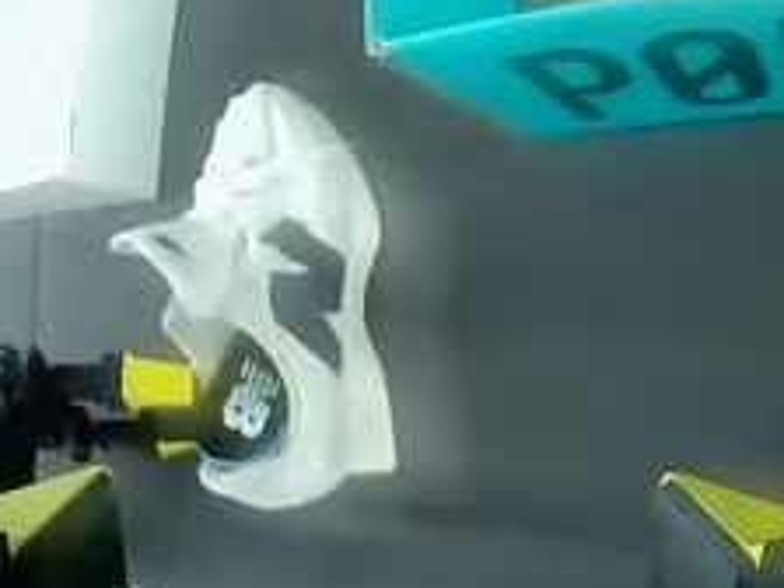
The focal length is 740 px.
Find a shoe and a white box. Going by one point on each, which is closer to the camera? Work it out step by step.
Shoe: at (267, 264), depth ≈ 44.4 cm
White box: at (57, 43), depth ≈ 60.7 cm
Compare the depths: 44.4 < 60.7
Answer: shoe
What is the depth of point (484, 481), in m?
0.429
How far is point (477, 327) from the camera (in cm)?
44.4
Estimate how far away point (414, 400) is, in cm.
46.3
